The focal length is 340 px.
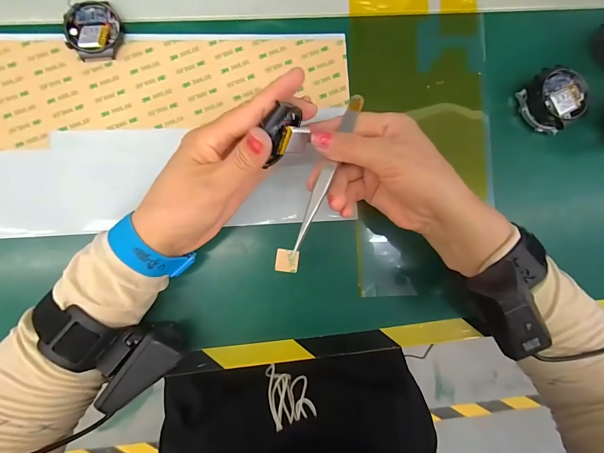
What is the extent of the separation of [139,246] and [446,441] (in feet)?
3.814

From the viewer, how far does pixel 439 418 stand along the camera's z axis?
105.2 centimetres

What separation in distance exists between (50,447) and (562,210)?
0.448 m

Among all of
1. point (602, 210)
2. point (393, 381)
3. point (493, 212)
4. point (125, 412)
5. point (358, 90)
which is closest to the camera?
point (493, 212)

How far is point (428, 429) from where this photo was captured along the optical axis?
18.48 inches

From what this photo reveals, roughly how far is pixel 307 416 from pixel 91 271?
0.884 ft

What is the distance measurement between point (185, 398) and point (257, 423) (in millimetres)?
120

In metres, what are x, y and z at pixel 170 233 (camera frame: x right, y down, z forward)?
(-0.082, 0.004, 0.213)

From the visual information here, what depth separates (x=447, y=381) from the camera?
1055 millimetres

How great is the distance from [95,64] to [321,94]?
0.634ft

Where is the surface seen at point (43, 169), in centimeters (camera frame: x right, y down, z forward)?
(-21.3, -4.8, 28.2)

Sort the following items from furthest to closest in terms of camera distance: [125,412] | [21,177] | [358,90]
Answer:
1. [125,412]
2. [358,90]
3. [21,177]

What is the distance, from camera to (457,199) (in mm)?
227

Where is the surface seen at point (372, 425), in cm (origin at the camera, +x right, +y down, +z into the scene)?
(8.0, 22.6, 39.4)

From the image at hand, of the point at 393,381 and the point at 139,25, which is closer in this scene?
the point at 139,25

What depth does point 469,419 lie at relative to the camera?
1.028 meters

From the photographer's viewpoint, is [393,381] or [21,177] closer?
[21,177]

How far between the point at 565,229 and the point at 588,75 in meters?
0.155

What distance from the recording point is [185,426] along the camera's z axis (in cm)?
41.3

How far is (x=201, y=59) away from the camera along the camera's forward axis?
29.7 centimetres

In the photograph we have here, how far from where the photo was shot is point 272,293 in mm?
366

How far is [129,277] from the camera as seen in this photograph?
221mm

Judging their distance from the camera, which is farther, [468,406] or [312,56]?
[468,406]
